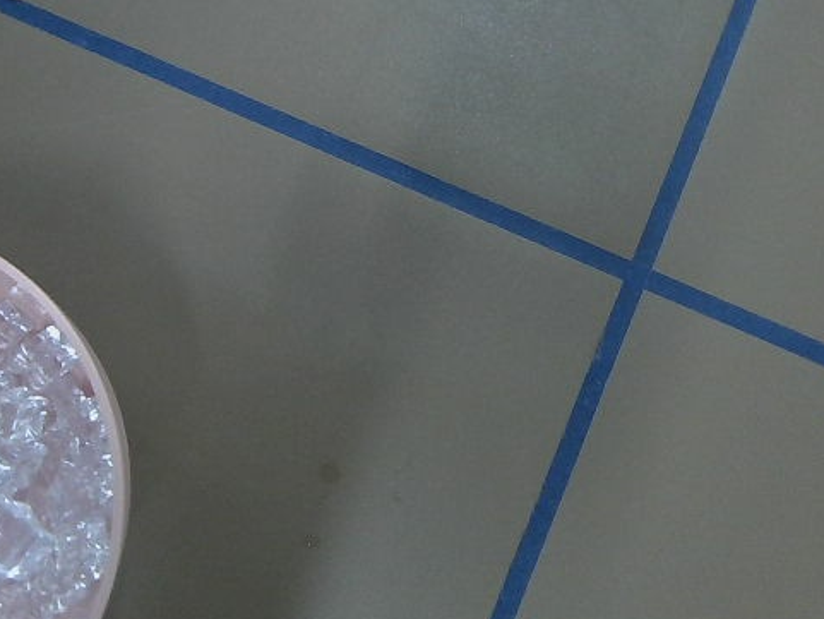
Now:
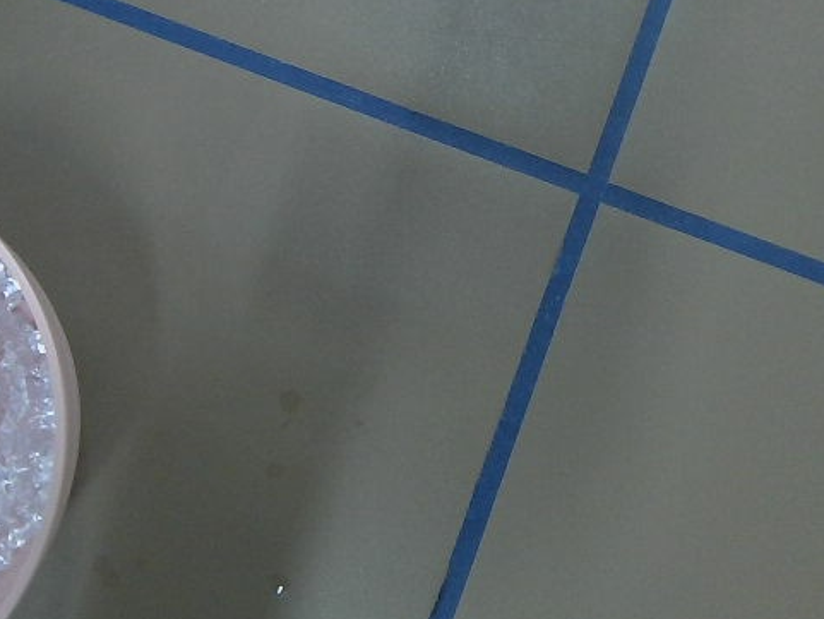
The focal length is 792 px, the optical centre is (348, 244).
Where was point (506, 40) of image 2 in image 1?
[556, 124]
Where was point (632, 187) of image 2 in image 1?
[678, 277]
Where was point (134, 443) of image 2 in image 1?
[174, 508]
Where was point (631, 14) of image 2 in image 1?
[680, 104]
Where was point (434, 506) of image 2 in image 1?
[468, 586]
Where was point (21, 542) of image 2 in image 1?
[62, 608]
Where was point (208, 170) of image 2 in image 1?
[258, 239]
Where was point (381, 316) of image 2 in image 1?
[422, 393]
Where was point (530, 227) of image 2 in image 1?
[573, 311]
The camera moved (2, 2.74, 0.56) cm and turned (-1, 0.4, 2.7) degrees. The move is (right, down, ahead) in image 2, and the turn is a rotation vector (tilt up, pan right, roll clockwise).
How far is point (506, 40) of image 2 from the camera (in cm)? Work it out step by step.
Same point in image 1: (556, 124)
Lens distortion: small
Without the rotation = (556, 124) rotated by (1, -0.4, -2.7) degrees = (544, 100)
Disparity in y = 100 - 40 = 60 px
Pixels from centre = 100 - 244 = -144 px
Depth = (focal length * move down - pixels from centre * move ahead) / disparity = (792 * 2.74 - (-144) * 0.56) / 60 = (2170.08 - (-80.64)) / 60 = 2250.72 / 60 = 37.5 cm
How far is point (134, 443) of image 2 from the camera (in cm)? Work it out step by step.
Same point in image 1: (174, 508)
Lens distortion: small
Without the rotation = (174, 508) rotated by (1, -0.4, -2.7) degrees = (181, 501)
Disparity in y = 501 - 443 = 58 px
Pixels from centre = 501 - 244 = 257 px
Depth = (focal length * move down - pixels from centre * move ahead) / disparity = (792 * 2.74 - 257 * 0.56) / 58 = (2170.08 - 143.92) / 58 = 2026.16 / 58 = 34.9 cm
